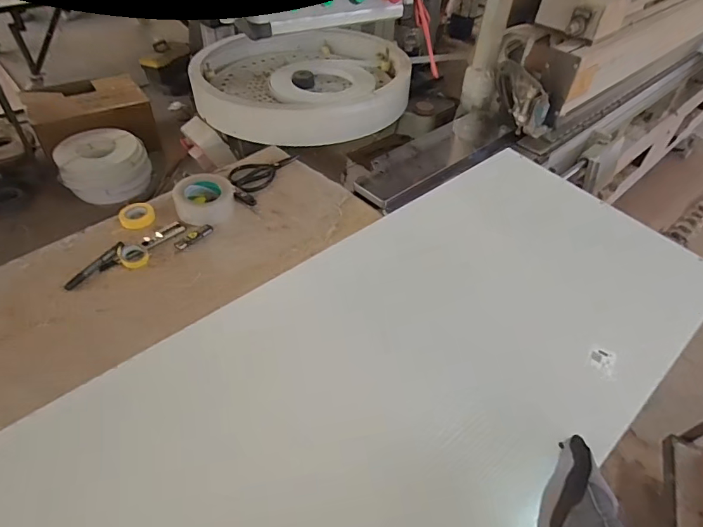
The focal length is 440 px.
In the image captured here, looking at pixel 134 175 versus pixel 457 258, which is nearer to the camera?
pixel 457 258

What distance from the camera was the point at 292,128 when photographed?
4.336ft

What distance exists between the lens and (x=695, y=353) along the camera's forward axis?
2064 millimetres

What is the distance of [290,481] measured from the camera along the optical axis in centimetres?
60.1

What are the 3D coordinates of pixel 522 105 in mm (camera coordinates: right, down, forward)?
(443, -409, 1149)

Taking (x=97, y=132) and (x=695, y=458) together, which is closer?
(x=695, y=458)

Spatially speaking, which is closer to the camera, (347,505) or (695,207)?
(347,505)

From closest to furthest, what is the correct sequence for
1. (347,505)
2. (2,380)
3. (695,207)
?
(347,505)
(2,380)
(695,207)

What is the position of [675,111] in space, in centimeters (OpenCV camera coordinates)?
(168.7, -79.4, 231.1)

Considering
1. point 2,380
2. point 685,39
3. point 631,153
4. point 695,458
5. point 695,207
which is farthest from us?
point 631,153

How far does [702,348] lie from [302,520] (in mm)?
2283

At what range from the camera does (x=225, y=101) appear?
1271mm

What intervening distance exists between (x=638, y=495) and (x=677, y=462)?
25.6cm

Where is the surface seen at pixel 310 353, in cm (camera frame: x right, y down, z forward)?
(-6.2, 13.8, 67.7)

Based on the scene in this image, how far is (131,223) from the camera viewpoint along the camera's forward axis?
91.7 cm

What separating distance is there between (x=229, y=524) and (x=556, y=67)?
3.788ft

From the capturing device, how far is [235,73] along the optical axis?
57.13 inches

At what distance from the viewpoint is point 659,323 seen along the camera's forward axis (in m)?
0.750

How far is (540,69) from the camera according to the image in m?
1.132

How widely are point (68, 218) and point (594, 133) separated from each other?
2.533 m

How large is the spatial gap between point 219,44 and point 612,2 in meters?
1.155

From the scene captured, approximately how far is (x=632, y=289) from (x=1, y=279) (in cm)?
113.5

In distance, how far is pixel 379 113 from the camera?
131.5 cm
